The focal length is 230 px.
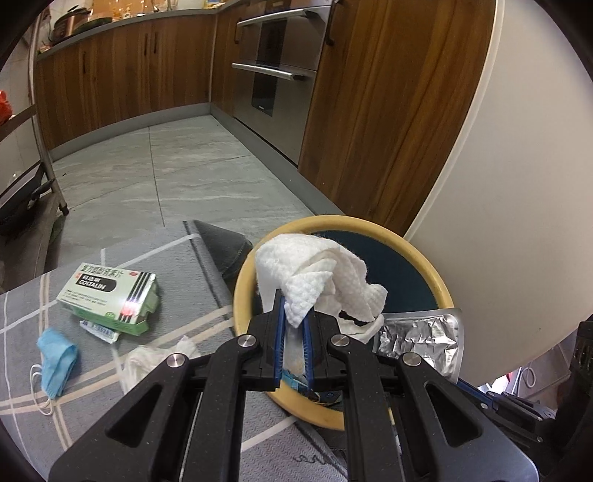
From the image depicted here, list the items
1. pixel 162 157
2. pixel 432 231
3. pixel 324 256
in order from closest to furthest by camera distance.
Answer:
pixel 324 256 < pixel 432 231 < pixel 162 157

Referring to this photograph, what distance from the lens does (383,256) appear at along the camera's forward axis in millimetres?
312

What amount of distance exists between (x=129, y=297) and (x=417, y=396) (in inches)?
9.62

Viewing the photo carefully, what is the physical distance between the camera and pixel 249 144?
954mm

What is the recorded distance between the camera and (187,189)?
28.51 inches

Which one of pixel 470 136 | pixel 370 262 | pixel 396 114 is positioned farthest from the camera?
pixel 396 114

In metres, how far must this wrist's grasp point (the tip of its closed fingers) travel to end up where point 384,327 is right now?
0.084

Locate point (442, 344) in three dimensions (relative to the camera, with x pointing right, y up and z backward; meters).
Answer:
(0.124, -0.084, -0.146)

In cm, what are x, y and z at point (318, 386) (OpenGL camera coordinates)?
(0.8, -4.8, -6.6)

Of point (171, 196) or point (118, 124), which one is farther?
point (118, 124)

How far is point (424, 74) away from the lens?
0.272 m

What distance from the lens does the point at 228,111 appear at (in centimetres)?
104.5

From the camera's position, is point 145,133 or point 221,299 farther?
point 145,133

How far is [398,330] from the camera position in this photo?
16.3 cm

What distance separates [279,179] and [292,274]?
2.542ft

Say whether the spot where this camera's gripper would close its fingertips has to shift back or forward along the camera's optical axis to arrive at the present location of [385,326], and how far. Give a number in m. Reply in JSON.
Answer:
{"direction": "forward", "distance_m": 0.032}

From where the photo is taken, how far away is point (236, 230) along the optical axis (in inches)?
24.89

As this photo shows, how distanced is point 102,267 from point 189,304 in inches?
5.02

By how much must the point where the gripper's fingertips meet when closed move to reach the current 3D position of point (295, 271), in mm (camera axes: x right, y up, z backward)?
(1, 21, 20)

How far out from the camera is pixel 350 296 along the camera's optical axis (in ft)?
0.454

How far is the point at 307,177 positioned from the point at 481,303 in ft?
1.868

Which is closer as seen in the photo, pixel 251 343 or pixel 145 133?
pixel 251 343

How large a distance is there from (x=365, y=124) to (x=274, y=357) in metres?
0.494

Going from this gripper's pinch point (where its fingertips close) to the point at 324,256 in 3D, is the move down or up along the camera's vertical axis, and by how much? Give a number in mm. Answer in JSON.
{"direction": "up", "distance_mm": 28}

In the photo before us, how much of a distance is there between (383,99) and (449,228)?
0.959 ft

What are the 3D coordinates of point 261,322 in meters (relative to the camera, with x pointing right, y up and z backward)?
(-0.013, -0.033, -0.090)

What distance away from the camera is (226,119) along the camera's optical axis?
3.633 ft
